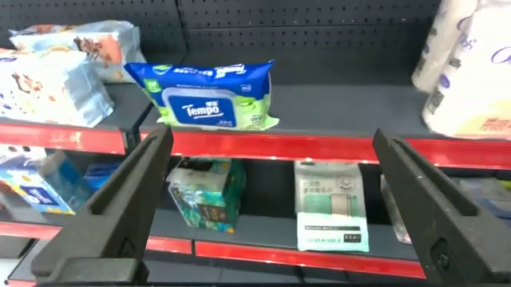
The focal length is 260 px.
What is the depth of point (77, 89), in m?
0.39
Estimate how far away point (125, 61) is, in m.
0.49
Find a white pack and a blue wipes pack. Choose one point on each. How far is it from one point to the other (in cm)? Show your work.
White pack: at (52, 88), depth ≈ 37.3 cm
Blue wipes pack: at (208, 98), depth ≈ 34.5 cm
Offset across the image ≈ 23.1 cm
Depth offset = 37.3 - 34.5 = 2.8 cm
Straight-line distance = sqrt(offset across the image^2 + depth offset^2) = sqrt(23.1^2 + 2.8^2) = 23.3 cm
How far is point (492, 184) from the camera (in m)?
0.68
